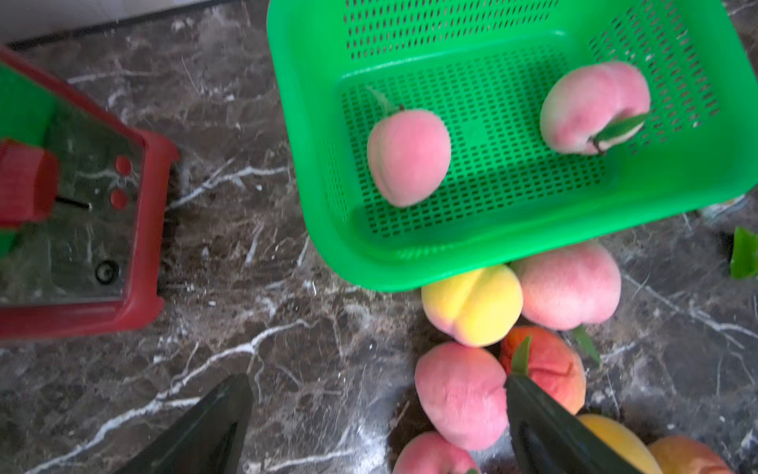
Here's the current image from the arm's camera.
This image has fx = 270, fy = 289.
In image coordinates where y increases downward, which object has the bigger y value: the leaf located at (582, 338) or the pink leafed peach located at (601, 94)?
Options: the leaf | the pink leafed peach
the leaf
Pushing the leaf from its left side in the image, would it travel toward the middle or the edge of the photo?
Options: the edge | the middle
the edge
